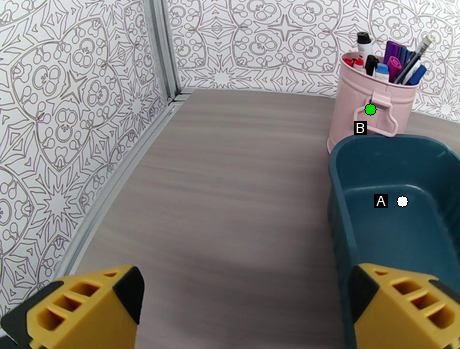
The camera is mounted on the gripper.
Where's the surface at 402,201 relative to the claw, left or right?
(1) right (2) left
(1) right
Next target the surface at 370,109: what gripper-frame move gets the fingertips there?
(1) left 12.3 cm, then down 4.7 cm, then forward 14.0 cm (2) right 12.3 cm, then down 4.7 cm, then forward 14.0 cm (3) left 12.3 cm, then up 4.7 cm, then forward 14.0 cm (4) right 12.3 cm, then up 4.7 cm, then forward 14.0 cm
(4) right 12.3 cm, then up 4.7 cm, then forward 14.0 cm
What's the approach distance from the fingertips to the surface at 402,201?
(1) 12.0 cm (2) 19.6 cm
(1) 12.0 cm
